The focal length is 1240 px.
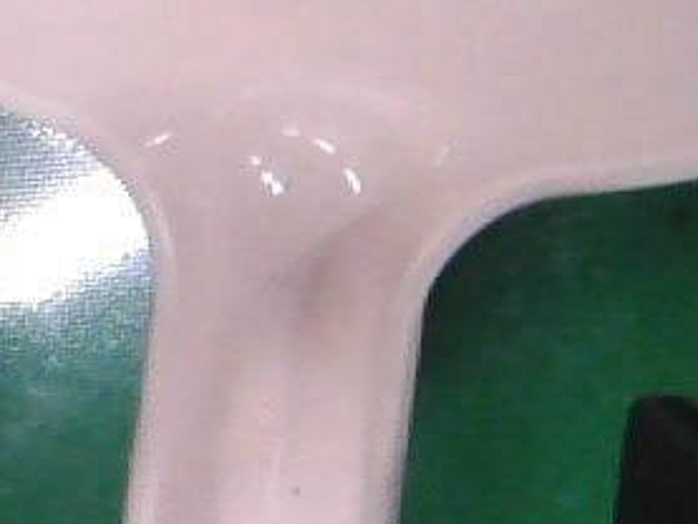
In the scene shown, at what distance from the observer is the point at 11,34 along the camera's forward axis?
0.139 m

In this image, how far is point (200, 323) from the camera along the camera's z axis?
0.136m

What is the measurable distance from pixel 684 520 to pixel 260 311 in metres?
0.049

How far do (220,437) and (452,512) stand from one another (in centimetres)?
9.2

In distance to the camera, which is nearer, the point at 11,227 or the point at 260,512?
the point at 260,512

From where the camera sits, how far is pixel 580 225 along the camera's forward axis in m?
0.200

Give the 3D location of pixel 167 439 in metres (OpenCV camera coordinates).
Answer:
(-0.020, 0.019, 0.136)

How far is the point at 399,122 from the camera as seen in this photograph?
0.136 m

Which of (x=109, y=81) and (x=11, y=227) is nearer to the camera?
(x=109, y=81)

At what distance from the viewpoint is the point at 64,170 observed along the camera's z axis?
0.674 feet

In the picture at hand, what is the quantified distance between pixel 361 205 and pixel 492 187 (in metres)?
0.014

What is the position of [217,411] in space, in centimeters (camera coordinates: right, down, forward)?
(-1.5, 1.7, 13.9)

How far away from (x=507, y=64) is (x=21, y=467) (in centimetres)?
12.8

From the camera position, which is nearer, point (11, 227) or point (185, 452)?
point (185, 452)

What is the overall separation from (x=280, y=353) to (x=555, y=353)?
83 millimetres

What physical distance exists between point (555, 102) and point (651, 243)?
0.070 metres

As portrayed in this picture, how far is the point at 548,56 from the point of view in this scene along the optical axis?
0.147 metres

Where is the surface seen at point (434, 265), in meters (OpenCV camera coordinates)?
(0.009, 0.000, 0.128)

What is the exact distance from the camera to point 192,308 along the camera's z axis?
0.135 m

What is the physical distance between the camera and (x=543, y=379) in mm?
212

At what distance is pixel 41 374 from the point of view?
220 mm
